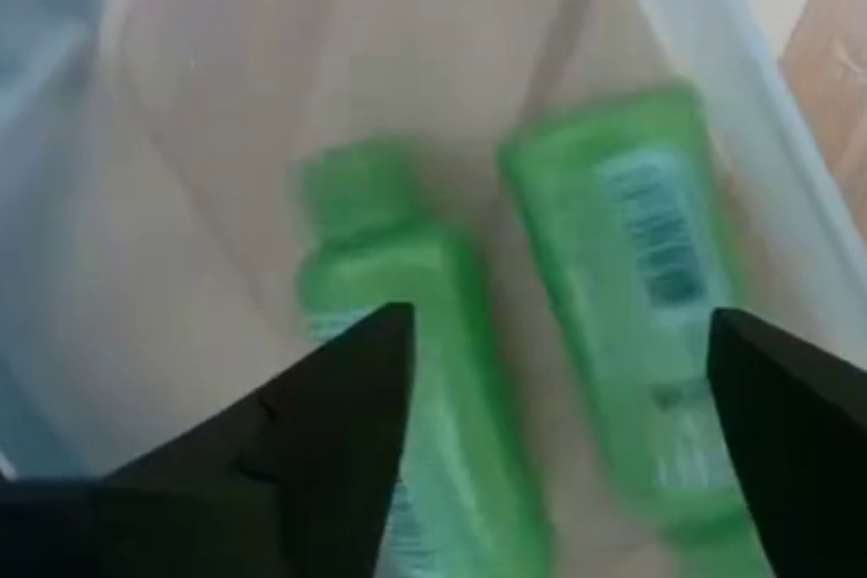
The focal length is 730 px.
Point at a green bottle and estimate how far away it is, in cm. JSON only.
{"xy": [610, 164], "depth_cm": 13.2}
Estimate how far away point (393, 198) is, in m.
0.155
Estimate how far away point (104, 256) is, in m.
0.181
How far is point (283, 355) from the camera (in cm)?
17.9
